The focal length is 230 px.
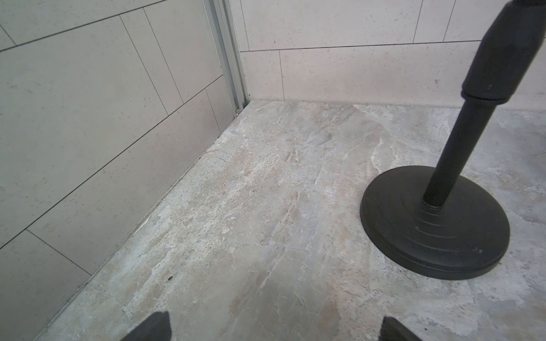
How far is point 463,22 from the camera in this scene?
323 mm

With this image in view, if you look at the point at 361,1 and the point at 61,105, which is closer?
the point at 61,105

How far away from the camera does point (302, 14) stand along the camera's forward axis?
38.5 cm

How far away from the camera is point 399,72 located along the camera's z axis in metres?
0.376

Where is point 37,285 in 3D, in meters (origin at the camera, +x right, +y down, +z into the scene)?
(-0.240, 0.110, 0.229)

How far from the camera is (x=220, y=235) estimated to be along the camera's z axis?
0.234m

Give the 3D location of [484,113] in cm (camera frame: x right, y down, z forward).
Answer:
(12.9, -3.2, 13.9)

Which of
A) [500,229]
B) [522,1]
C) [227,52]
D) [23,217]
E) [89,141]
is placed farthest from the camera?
[227,52]

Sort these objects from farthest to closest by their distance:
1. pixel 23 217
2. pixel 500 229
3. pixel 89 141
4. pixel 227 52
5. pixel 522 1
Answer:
pixel 227 52
pixel 89 141
pixel 23 217
pixel 500 229
pixel 522 1

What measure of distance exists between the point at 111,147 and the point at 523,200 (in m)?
0.433

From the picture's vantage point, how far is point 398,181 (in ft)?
0.741

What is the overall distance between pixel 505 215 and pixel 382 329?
0.180 metres

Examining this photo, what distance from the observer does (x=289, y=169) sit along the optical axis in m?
0.289

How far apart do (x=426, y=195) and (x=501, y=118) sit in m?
0.201

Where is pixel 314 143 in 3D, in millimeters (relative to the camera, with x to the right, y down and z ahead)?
(58, -34, 321)

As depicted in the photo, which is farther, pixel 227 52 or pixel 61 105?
pixel 227 52

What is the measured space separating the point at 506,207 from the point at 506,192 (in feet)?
0.061

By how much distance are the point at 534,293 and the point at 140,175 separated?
1.332 ft

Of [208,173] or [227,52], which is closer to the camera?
[208,173]

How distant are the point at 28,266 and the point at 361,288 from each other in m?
0.315

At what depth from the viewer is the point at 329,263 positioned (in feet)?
0.630

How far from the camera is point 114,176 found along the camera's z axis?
28.6 centimetres

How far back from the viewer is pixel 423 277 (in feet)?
0.560
